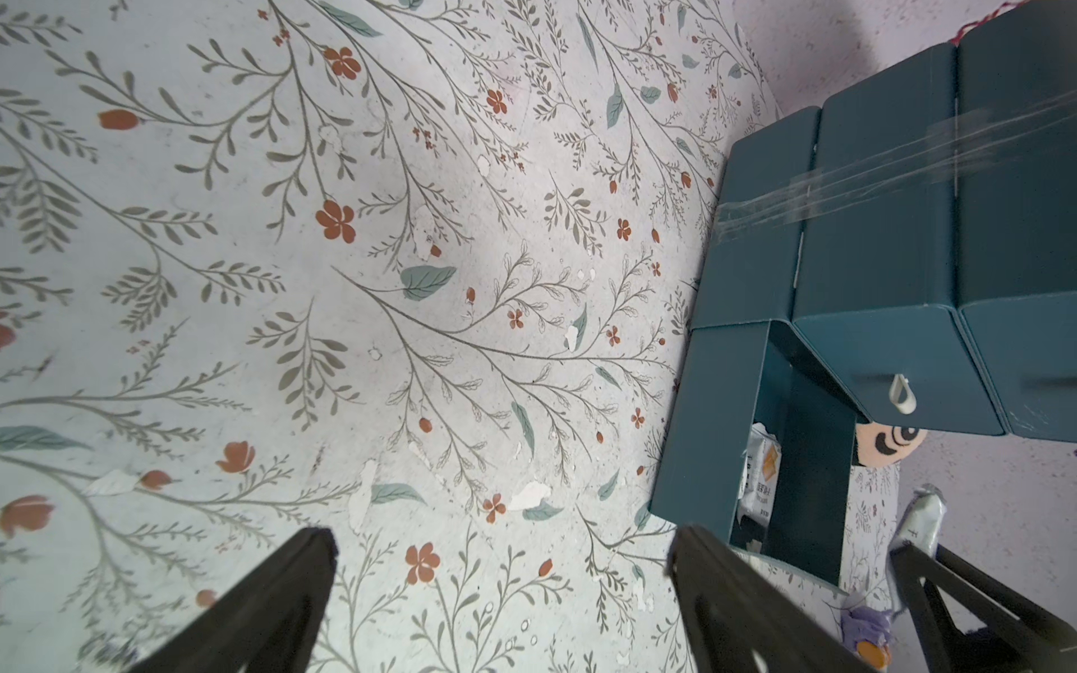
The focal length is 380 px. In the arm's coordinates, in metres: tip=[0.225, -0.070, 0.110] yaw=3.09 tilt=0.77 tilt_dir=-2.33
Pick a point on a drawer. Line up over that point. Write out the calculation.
Drawer: pixel (874, 233)
Spot straight below the gripper: (397, 461)
Offset right in the image ≈ 0.263 m
Offset up in the image ≈ 0.122 m
Image right, in the arm's axes = (cos(yaw), sin(yaw)) = (cos(3.09), sin(3.09)) = (-0.999, 0.052)
Image up, in the arm's axes = (-sin(yaw), cos(yaw)) = (-0.052, -0.999)
Move = offset right × image right + offset up × image up = 0.263 × (-0.999, 0.052) + 0.122 × (-0.052, -0.999) = (-0.269, -0.108) m
Goal = tip + move = (0.225, -0.070) + (-0.269, -0.108) = (-0.044, -0.178) m
Distance to move = √((-0.269)² + (-0.108)²) = 0.290 m
Lined up before moving (within 0.02 m)? 0.290 ≥ 0.02, so no
